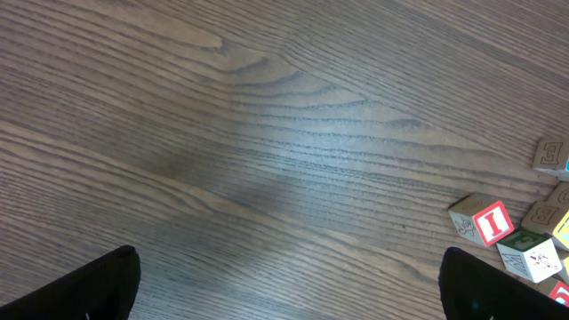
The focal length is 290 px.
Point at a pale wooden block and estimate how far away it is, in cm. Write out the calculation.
Location: (478, 213)
Edge pixels: (469, 196), (493, 243)
Size in the image = sqrt((493 - 469)^2 + (243 - 196)^2) = 53 px
Real size: about 4.3 cm
Distance from the camera = focal length * real size / size in the image = 290 * 4.3 / 53 = 23.5 cm
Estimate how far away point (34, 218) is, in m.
0.223
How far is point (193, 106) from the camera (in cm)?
23.5
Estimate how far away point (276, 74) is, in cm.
24.3
